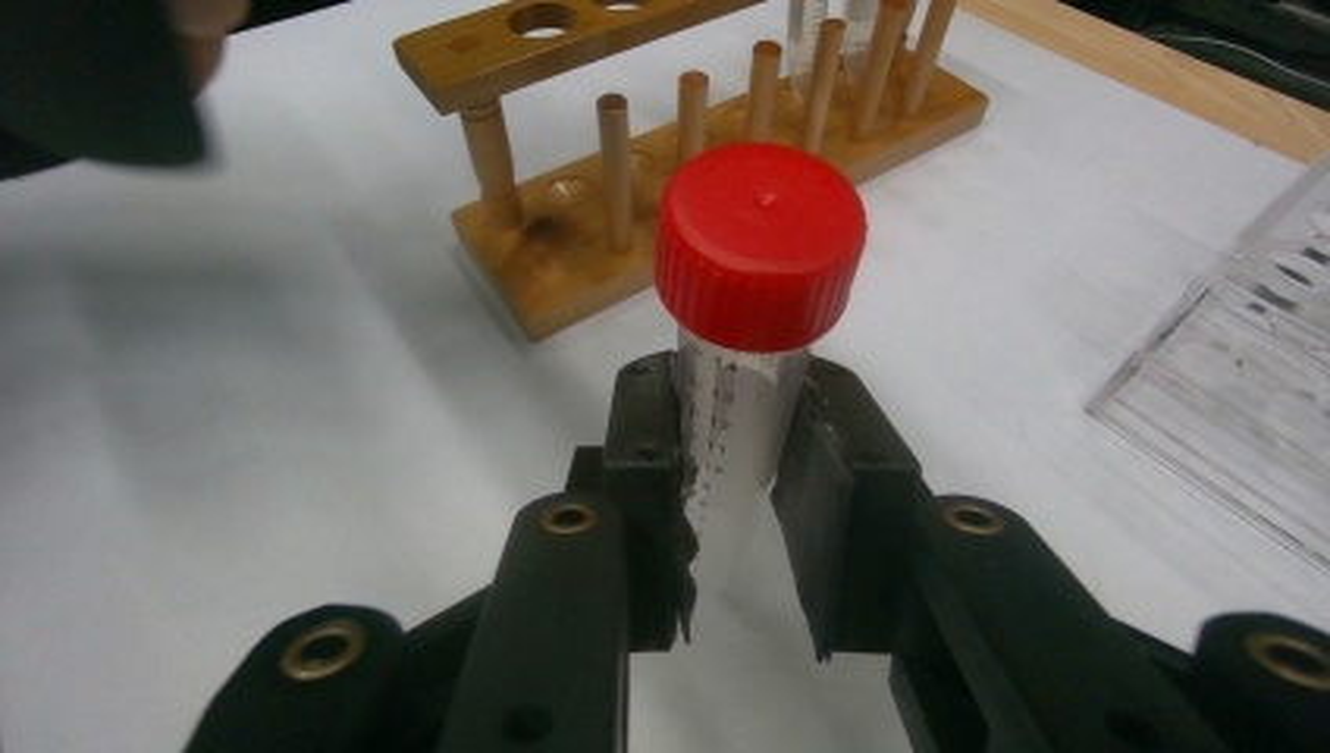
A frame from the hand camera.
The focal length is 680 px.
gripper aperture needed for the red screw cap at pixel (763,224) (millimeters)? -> 16 mm.
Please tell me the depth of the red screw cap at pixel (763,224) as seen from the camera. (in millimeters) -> 54 mm.
